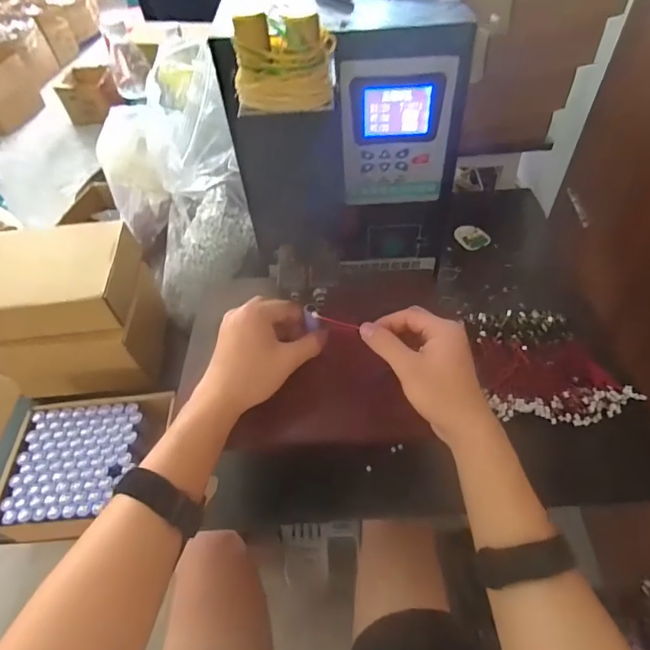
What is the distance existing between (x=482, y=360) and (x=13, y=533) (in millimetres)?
558

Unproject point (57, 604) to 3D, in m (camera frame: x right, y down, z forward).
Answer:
(-0.159, 0.167, 0.282)

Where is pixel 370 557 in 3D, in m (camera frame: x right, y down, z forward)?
(0.059, 0.293, 0.570)

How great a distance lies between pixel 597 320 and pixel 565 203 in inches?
14.58

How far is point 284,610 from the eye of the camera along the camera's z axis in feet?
3.28

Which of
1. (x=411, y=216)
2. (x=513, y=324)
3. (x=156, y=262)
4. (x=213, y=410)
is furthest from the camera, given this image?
(x=156, y=262)

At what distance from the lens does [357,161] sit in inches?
18.87

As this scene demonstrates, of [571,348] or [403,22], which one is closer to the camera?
[403,22]

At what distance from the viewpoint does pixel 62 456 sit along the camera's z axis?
0.51 meters

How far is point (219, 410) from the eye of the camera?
38.3cm

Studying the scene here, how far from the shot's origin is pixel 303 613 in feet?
3.26

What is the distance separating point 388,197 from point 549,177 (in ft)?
3.75

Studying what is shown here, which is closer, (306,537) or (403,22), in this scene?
(403,22)

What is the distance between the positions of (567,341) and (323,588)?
772 mm

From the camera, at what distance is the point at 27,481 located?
1.601ft

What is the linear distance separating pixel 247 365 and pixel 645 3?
1065 millimetres

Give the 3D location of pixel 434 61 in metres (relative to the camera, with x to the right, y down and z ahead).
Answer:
(0.100, -0.238, 0.406)

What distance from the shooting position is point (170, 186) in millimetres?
532

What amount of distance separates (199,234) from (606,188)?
90.3cm

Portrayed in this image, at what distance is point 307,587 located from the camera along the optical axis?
1.01 metres

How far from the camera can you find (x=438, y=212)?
21.53 inches

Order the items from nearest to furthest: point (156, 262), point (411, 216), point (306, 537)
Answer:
point (411, 216) → point (156, 262) → point (306, 537)

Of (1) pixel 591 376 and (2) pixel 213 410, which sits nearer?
(2) pixel 213 410
